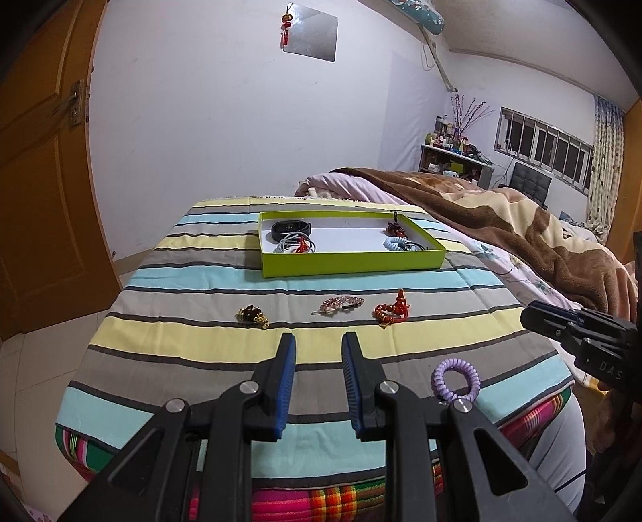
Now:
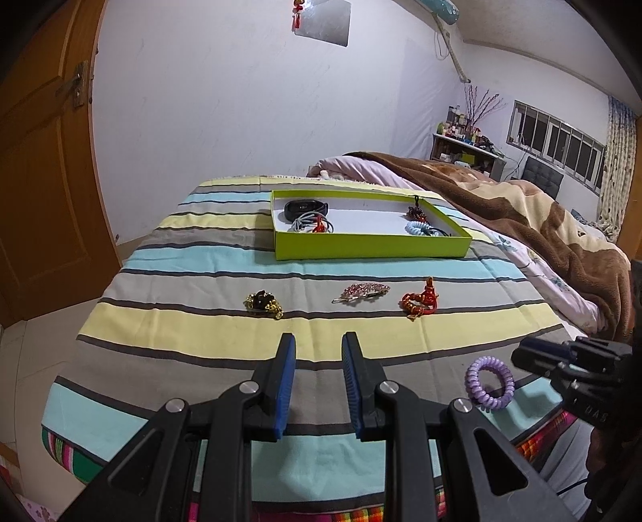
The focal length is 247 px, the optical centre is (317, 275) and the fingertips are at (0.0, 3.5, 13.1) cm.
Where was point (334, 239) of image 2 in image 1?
[315, 258]
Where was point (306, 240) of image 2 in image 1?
[290, 259]
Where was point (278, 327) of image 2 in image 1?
[265, 335]
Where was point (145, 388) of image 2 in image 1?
[151, 389]
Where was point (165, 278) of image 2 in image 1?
[166, 294]
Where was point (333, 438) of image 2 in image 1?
[310, 426]
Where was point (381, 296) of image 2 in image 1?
[356, 307]
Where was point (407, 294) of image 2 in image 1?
[380, 305]
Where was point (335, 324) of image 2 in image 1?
[314, 333]
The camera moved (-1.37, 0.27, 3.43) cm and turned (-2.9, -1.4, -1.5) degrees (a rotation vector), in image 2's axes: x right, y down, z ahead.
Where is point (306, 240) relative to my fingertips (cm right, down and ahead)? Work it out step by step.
In image 1: (290, 259)
Lens distortion: small
Corrected for the turn = (290, 259) rotated by (2.9, 1.4, 1.5) degrees = (297, 246)
Parallax in x = 297 - 306 = -9 px, too small to triangulate
Estimated depth ≈ 26.0 cm
Right of the camera = (x - centre x) * depth / focal length = (306 - 317) * 26.0 / 247 = -1.2 cm
Down from the camera = (y - centre y) * depth / focal length = (240 - 275) * 26.0 / 247 = -3.7 cm
From the fingertips = (right, down, depth) - fingertips = (-1.2, -3.7, 26.0) - (0.0, 3.5, 13.1) = (-1.2, -7.2, 12.9) cm
Between the fingers? no
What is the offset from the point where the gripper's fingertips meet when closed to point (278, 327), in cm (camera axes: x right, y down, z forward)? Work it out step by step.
In image 1: (265, 335)
Lens distortion: small
Corrected for the turn = (265, 335) rotated by (2.9, 1.4, 1.5) degrees = (270, 320)
Parallax in x = 270 - 278 = -8 px, too small to triangulate
Estimated depth ≈ 19.8 cm
Right of the camera = (x - centre x) * depth / focal length = (278 - 317) * 19.8 / 247 = -3.1 cm
Down from the camera = (y - centre y) * depth / focal length = (327 - 275) * 19.8 / 247 = 4.2 cm
From the fingertips = (right, down, depth) - fingertips = (-3.1, 4.2, 19.8) - (0.0, 3.5, 13.1) = (-3.1, 0.7, 6.7) cm
Between the fingers? no
